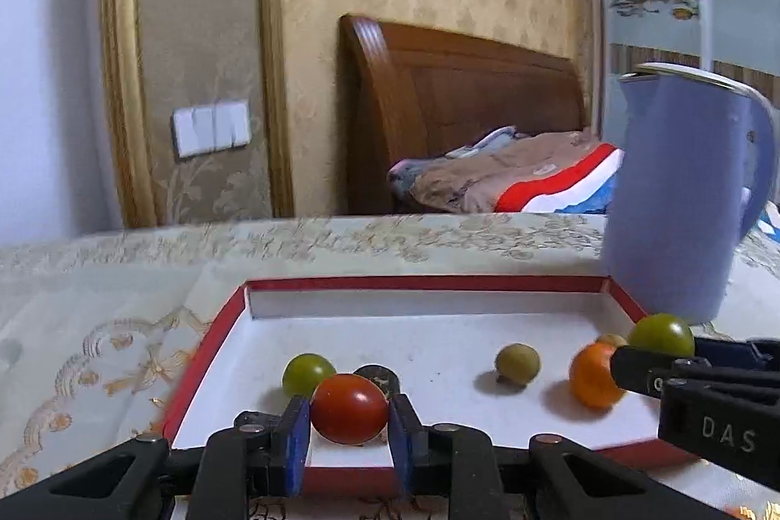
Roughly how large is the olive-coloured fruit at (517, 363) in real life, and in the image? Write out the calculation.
Actual span: about 2.9 cm
Opposite edges: (510, 386), (524, 344)
Apparent span = sqrt((524 - 510)^2 + (386 - 344)^2) = 44 px
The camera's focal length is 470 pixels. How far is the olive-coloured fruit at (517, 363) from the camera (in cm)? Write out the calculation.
Distance from the camera = focal length * actual span / apparent span = 470 * 2.9 / 44 = 31.0 cm
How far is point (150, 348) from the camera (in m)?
0.360
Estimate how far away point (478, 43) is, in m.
1.501
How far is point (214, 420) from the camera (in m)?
0.280
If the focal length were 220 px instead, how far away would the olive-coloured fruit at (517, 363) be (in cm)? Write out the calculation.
Distance from the camera = focal length * actual span / apparent span = 220 * 2.9 / 44 = 14.5 cm
